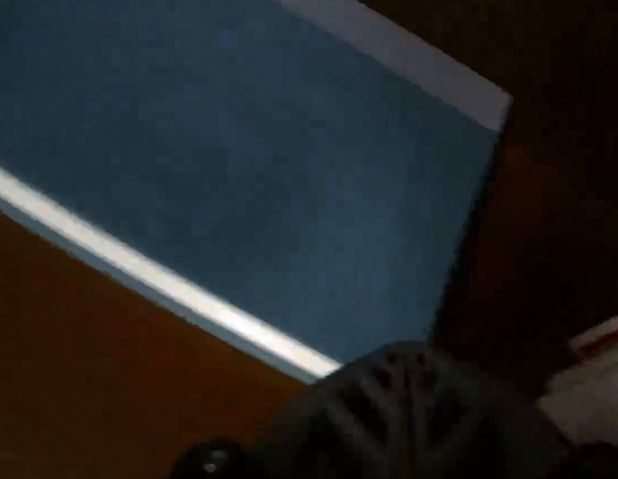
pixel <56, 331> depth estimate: 183mm
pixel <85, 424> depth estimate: 173mm
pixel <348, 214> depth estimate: 193mm
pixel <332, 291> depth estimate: 178mm
